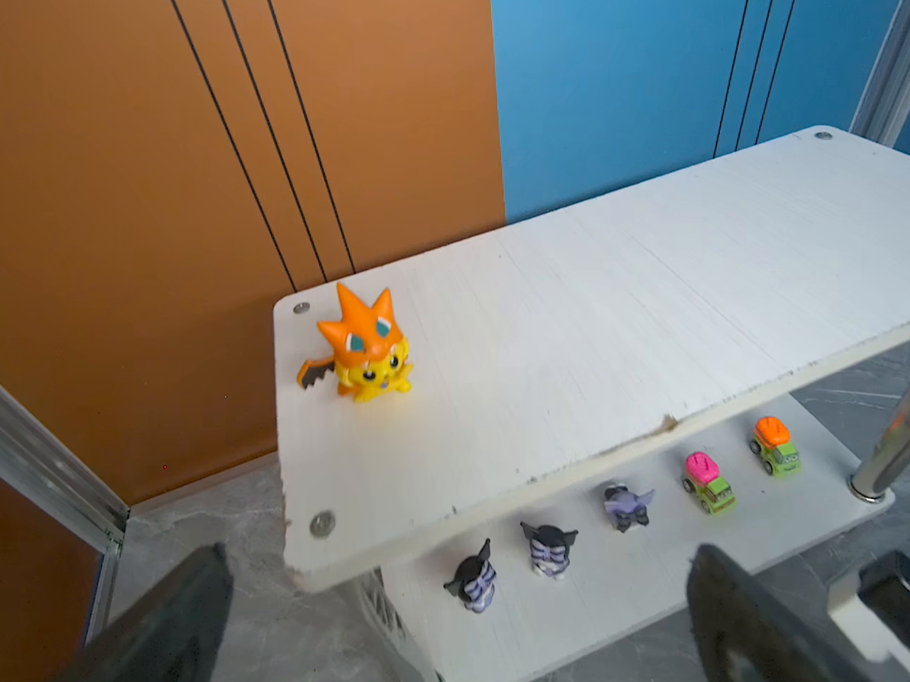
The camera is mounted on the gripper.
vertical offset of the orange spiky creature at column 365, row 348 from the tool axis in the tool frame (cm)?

You'd move 3.4 centimeters down.

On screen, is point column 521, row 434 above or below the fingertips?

In the camera image, point column 521, row 434 is above the fingertips.

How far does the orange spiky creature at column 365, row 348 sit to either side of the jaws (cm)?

About 4.1 centimeters to the left.

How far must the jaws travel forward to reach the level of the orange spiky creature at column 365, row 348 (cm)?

It's 13.3 centimeters.

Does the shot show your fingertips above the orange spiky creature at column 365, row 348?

No.

